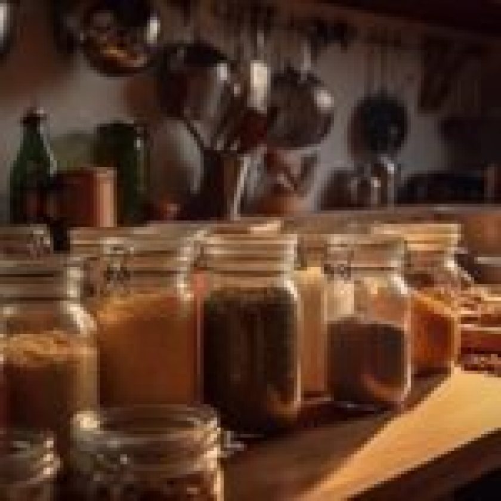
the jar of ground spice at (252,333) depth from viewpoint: 1.85 meters
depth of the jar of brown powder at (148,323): 1.79 meters
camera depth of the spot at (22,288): 1.70 meters
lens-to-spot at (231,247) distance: 1.87 meters
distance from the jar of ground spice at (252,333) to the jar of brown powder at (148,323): 0.12 meters
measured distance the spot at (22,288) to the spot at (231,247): 0.28 meters
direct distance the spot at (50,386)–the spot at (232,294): 0.26 meters
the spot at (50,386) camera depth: 1.69 meters
